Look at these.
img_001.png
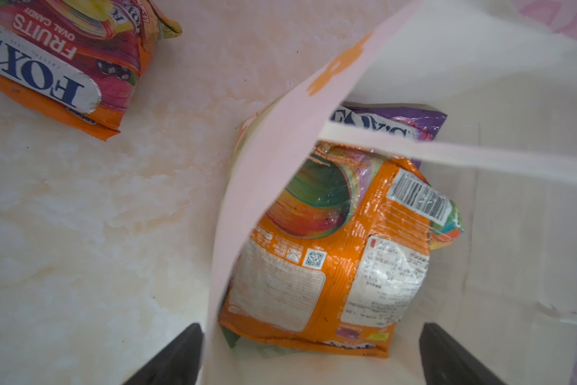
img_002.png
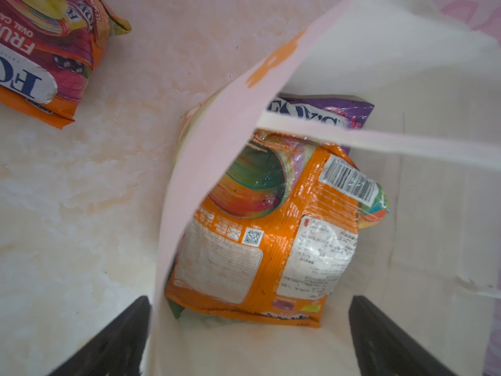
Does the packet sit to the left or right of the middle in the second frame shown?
Left.

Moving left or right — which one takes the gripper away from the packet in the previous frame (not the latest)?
Right.

